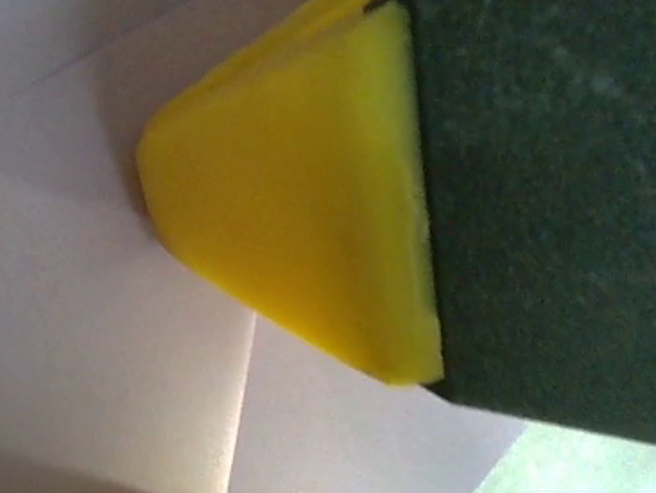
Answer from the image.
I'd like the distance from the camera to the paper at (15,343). I'd estimate 0.076 metres.
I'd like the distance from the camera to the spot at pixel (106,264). I'd estimate 0.083 metres.
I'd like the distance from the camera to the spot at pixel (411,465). I'd estimate 0.119 metres.
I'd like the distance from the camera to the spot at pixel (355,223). I'd estimate 0.062 metres.
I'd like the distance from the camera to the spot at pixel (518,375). I'd estimate 0.063 metres.
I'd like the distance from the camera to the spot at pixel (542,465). I'd estimate 0.144 metres.
